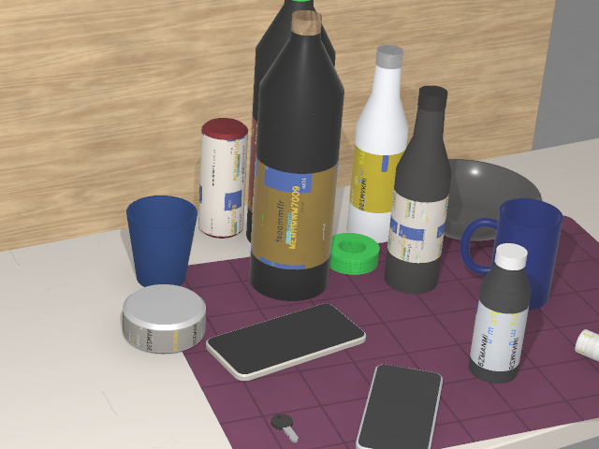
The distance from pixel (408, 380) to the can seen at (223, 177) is 0.35 metres.
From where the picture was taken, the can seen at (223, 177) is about 1.53 metres away.
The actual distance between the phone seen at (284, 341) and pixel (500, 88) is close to 0.85 metres.
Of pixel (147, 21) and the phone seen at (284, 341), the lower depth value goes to the phone seen at (284, 341).
